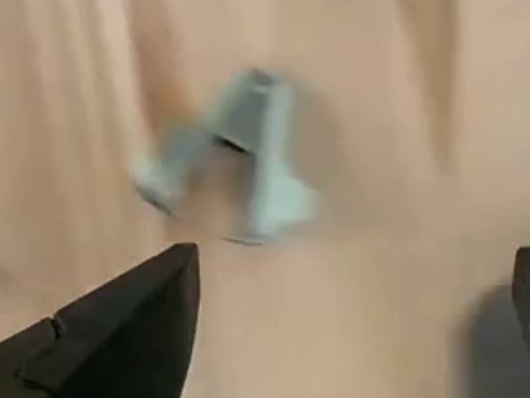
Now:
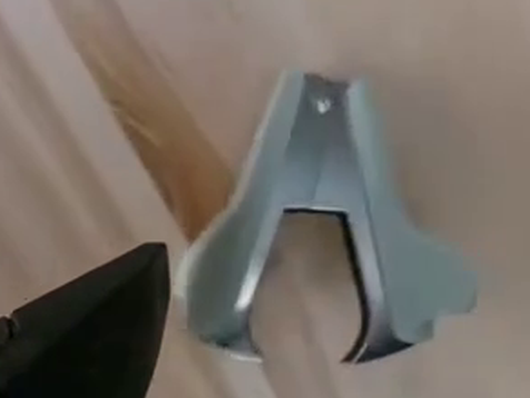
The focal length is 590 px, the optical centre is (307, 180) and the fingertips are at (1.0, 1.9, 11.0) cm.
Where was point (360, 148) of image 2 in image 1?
[272, 121]
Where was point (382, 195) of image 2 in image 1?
[276, 152]
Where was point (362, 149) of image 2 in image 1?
[272, 122]
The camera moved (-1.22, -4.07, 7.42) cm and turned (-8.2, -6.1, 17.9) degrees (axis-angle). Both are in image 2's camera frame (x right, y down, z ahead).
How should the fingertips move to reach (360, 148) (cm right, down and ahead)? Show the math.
Same point in image 1: (272, 121)
Lens distortion: small
Without the rotation = (272, 121) rotated by (8.2, 6.1, -17.9) degrees = (304, 40)
Shift in y = 40 − 148 = -108 px
Pixels from centre = 40 − 180 = -140 px
Depth = (focal length × move down − pixels from centre × move ahead) ÷ shift = (590 × (-4.07) − (-140) × 7.42) ÷ (-108) = (-2401.3 − (-1038.8)) ÷ (-108) = -1362.5 ÷ (-108) = 12.6 cm
Right of the camera = (x − centre x) × depth ÷ focal length = (360 − 307) × 12.6 ÷ 590 = 1.1 cm
Down from the camera = (y − centre y) × depth ÷ focal length = (148 − 180) × 12.6 ÷ 590 = -0.7 cm
From the fingertips = (right, down, depth) − fingertips = (1.1, -0.7, 12.6) − (1.0, 1.9, 11.0) = (0.1, -2.6, 1.6) cm
Is that point where the fingertips would close? no
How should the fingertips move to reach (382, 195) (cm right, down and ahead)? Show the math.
Same point in image 1: (276, 152)
Lens distortion: small
Without the rotation = (276, 152) rotated by (8.2, 6.1, -17.9) degrees = (317, 69)
Shift in y = 69 − 195 = -126 px
Pixels from centre = 69 − 180 = -111 px
Depth = (focal length × move down − pixels from centre × move ahead) ÷ shift = (590 × (-4.07) − (-111) × 7.42) ÷ (-126) = (-2401.3 − (-823.62)) ÷ (-126) = -1577.68 ÷ (-126) = 12.5 cm
Right of the camera = (x − centre x) × depth ÷ focal length = (382 − 307) × 12.5 ÷ 590 = 1.6 cm
Down from the camera = (y − centre y) × depth ÷ focal length = (195 − 180) × 12.5 ÷ 590 = 0.3 cm
From the fingertips = (right, down, depth) − fingertips = (1.6, 0.3, 12.5) − (1.0, 1.9, 11.0) = (0.6, -1.6, 1.5) cm
Is that point where the fingertips would close? no
